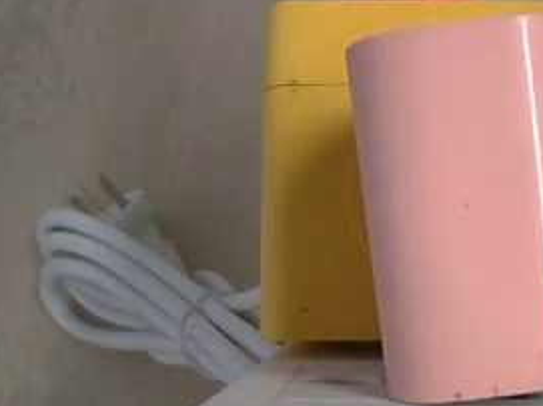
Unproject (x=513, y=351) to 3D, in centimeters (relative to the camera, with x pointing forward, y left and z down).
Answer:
(8.1, -2.6, 1.6)

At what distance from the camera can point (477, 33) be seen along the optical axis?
0.083m

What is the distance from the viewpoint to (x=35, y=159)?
37.9 centimetres

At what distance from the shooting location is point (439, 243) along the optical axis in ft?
0.273

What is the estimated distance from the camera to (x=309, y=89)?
0.132 metres

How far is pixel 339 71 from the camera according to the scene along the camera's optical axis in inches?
5.16

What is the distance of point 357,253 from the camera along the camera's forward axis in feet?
0.413

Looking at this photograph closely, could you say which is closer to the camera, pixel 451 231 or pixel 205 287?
pixel 451 231

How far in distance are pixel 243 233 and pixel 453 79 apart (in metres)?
0.260

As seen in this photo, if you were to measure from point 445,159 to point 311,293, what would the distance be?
1.93 inches

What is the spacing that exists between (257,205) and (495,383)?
263mm

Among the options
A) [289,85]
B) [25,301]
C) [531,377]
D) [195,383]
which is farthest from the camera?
[25,301]

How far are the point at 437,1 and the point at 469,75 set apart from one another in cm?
5.3

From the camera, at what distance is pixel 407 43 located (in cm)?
8.5

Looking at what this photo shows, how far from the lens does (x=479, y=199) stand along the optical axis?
82mm

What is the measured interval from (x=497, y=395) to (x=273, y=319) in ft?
0.173

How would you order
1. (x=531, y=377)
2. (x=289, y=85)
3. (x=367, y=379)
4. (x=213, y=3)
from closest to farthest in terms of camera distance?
(x=531, y=377), (x=367, y=379), (x=289, y=85), (x=213, y=3)

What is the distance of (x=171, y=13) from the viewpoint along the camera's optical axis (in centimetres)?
39.2

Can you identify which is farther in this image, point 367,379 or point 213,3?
point 213,3

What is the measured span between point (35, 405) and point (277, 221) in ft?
0.781

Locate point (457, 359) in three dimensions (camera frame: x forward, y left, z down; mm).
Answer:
(82, -20, 17)

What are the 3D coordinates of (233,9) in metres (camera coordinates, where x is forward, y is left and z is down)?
(0.385, 0.017, -0.093)

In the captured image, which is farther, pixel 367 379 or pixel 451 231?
pixel 367 379
